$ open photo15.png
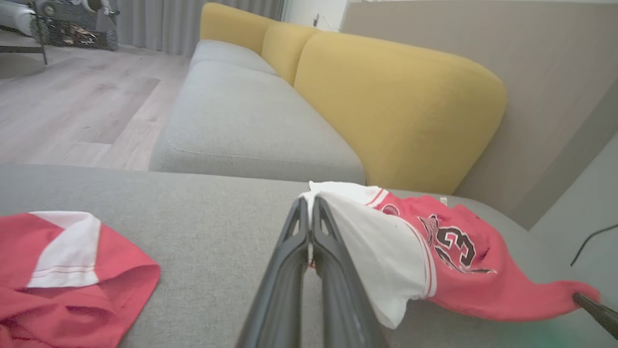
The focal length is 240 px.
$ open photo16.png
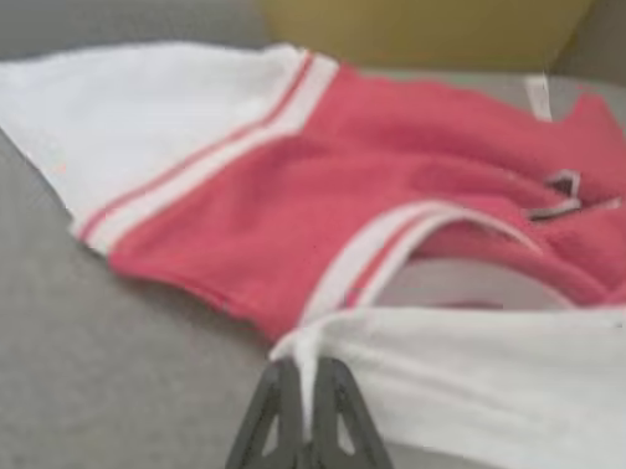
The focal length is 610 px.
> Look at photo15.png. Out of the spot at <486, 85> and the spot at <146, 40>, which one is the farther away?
The spot at <146, 40>
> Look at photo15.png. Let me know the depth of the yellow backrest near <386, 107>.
About 27.7 inches
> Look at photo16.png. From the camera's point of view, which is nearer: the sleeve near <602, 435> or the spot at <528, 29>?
The sleeve near <602, 435>
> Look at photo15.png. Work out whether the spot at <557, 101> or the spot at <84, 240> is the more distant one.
The spot at <557, 101>
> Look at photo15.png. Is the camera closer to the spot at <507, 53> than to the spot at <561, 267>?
Nope
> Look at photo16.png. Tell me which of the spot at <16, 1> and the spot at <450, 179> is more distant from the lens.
The spot at <16, 1>
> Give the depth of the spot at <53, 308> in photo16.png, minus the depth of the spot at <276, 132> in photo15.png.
-18.9 inches
